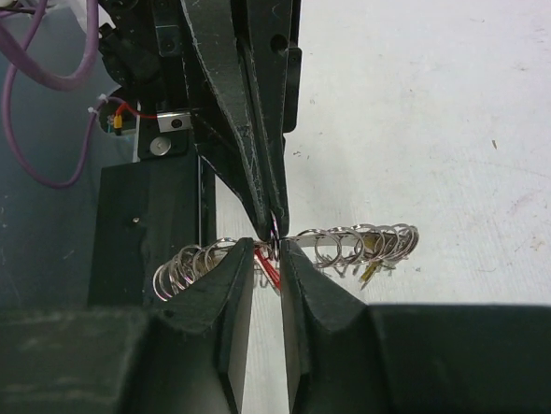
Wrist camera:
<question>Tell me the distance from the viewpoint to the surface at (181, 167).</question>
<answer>The camera sees the surface at (181, 167) at a depth of 48.3 centimetres.</answer>
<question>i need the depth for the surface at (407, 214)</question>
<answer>Relative to the camera, the surface at (407, 214) sits at a depth of 42.0 centimetres.</answer>
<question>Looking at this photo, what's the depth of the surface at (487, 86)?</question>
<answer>Looking through the camera, the surface at (487, 86) is about 47.0 centimetres away.</answer>
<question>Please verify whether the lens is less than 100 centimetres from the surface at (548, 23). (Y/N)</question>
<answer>Y.</answer>
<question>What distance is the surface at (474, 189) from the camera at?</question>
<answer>The distance from the camera to the surface at (474, 189) is 42.0 centimetres.</answer>
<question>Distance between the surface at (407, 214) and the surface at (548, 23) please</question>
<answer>The segment joining the surface at (407, 214) and the surface at (548, 23) has a length of 34.7 centimetres.</answer>
